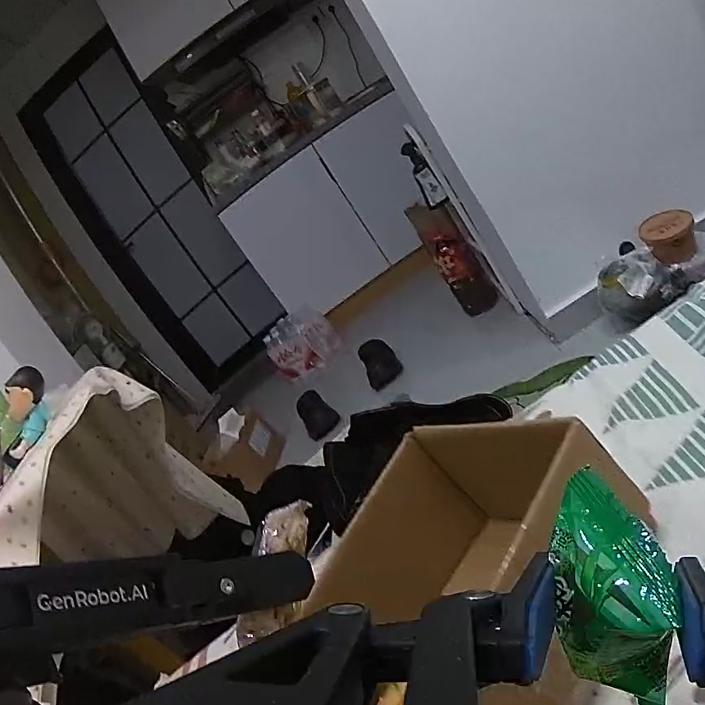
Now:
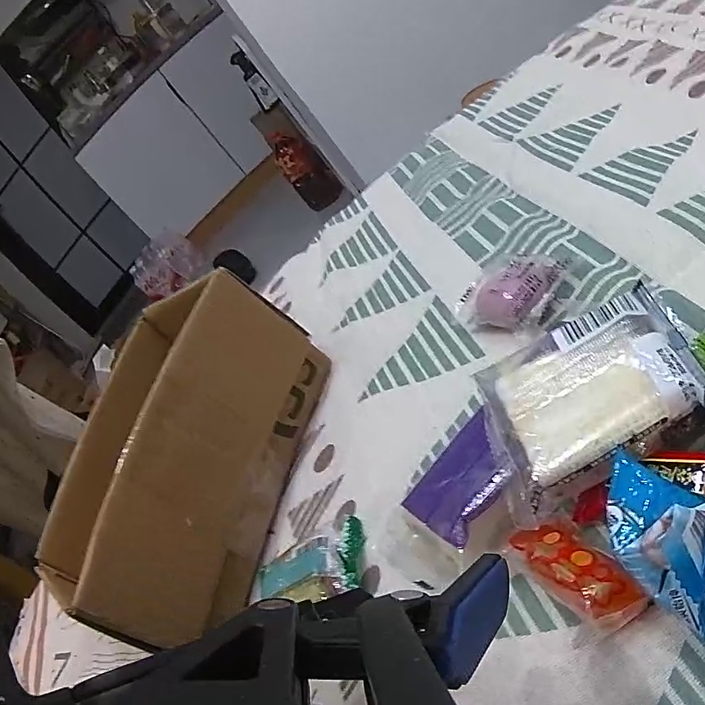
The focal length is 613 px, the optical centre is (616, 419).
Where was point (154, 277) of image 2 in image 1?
[288, 351]
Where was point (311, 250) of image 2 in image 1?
[578, 387]
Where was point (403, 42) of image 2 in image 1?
[584, 160]
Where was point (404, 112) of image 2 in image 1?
[579, 232]
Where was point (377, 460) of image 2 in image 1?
out of view
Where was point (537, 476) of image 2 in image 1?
out of view
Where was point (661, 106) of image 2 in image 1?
out of view
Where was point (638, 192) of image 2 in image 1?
out of view
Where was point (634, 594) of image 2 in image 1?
out of view
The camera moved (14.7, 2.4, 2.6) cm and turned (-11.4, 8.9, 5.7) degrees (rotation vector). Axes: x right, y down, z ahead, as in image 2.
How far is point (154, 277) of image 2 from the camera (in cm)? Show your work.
In image 1: (288, 351)
Lens distortion: too large to triangulate
Estimated depth ≈ 181.0 cm
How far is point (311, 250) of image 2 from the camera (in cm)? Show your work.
In image 1: (578, 387)
Lens distortion: too large to triangulate
Estimated depth ≈ 47.5 cm
